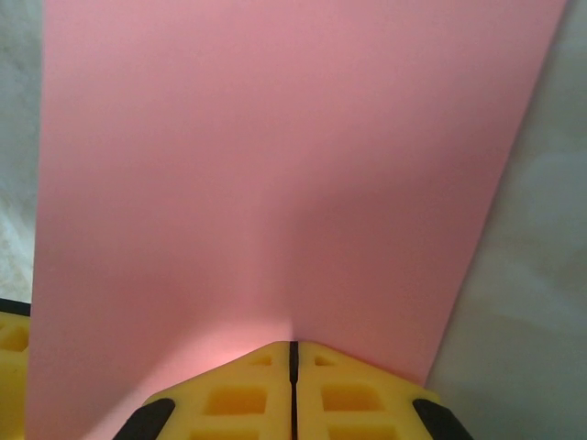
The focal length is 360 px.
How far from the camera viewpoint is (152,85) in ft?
0.26

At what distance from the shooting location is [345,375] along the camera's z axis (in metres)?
0.07

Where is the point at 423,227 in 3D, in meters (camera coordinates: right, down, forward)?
(0.024, 0.001, 0.066)

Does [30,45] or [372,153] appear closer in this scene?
[372,153]

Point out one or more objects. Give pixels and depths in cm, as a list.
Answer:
- paper (275, 165): 7.7 cm

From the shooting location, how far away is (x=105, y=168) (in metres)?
0.09

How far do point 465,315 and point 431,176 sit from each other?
2.7 centimetres

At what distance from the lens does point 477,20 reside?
0.05 m

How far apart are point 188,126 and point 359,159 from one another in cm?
4.0

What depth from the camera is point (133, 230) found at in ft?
0.31

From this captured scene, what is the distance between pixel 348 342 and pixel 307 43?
64 millimetres

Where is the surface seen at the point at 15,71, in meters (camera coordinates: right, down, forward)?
(-0.110, -0.061, 0.141)

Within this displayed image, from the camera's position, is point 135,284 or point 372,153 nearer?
point 372,153

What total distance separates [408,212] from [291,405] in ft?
0.13

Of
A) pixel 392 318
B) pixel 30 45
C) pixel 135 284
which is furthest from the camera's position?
pixel 30 45

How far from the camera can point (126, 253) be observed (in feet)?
0.32

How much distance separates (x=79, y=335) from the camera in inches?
4.15

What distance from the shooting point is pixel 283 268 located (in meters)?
0.09
